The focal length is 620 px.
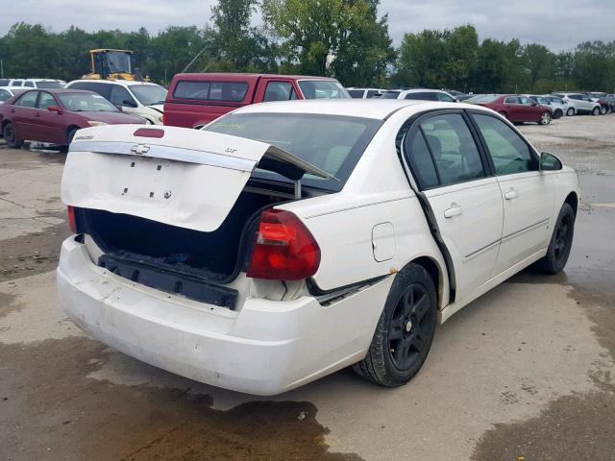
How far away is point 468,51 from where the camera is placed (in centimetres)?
5900

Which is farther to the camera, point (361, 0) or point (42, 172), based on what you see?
point (361, 0)

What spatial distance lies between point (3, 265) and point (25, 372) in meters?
2.58

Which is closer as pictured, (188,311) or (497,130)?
(188,311)

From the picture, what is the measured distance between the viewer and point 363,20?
43844 mm

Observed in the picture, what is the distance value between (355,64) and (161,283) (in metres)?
44.6

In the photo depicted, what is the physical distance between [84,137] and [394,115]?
1.78 m

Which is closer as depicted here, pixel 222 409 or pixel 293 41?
pixel 222 409

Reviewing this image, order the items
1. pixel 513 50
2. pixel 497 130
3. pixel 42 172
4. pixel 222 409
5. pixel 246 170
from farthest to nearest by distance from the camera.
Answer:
pixel 513 50 > pixel 42 172 > pixel 497 130 > pixel 222 409 > pixel 246 170

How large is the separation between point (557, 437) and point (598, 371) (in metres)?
0.91

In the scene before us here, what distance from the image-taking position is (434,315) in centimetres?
377

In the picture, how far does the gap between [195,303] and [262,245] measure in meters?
0.50

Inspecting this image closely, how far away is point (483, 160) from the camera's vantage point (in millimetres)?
4379

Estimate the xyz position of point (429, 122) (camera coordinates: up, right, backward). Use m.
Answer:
(0.69, 0.78, -4.00)

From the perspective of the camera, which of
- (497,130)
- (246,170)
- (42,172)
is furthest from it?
(42,172)

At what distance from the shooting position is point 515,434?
122 inches

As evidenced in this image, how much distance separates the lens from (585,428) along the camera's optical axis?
316cm

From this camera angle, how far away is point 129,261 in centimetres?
339

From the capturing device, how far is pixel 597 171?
13766 millimetres

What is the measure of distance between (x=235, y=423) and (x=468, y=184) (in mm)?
2089

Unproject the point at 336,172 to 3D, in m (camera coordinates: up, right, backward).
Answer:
(0.31, 0.16, -3.36)

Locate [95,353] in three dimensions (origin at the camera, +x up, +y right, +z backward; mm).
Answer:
(-801, -1375, -4055)

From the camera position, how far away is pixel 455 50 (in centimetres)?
5875
